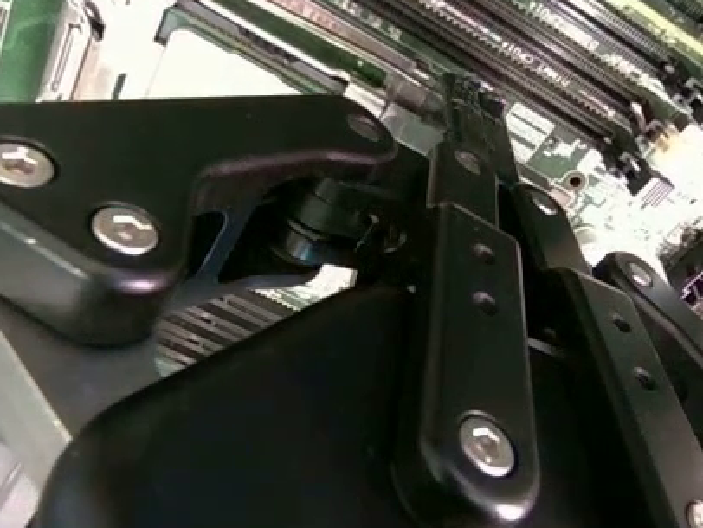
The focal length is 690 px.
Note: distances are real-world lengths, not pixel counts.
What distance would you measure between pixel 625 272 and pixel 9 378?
100 millimetres

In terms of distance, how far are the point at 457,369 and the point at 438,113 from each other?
0.283 feet

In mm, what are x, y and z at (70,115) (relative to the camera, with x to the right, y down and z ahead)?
(-35, -18, 87)

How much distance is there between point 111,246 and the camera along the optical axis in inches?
2.94

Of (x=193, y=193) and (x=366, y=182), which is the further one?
(x=366, y=182)

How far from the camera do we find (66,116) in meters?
0.087

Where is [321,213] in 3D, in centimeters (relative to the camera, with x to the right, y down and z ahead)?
(-0.5, -0.8, 11.5)

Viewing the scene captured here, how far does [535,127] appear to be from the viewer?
0.160 metres

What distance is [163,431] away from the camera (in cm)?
6.4

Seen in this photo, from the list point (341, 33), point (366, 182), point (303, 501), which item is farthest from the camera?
point (341, 33)

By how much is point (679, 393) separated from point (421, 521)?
0.062 m

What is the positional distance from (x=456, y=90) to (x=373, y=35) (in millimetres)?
22

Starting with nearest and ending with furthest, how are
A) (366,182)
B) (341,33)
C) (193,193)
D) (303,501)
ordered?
1. (303,501)
2. (193,193)
3. (366,182)
4. (341,33)

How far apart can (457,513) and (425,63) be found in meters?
0.112

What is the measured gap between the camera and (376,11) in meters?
0.146

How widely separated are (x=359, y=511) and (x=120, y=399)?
0.093 ft

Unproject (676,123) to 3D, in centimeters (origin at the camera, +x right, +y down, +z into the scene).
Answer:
(7.0, -3.0, 14.2)

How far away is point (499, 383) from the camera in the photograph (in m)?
0.077

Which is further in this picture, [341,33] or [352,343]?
[341,33]

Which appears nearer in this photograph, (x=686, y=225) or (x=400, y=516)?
(x=400, y=516)

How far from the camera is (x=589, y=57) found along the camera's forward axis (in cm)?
14.5

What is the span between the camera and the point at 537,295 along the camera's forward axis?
111 mm

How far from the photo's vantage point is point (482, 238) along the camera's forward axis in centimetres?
10.1
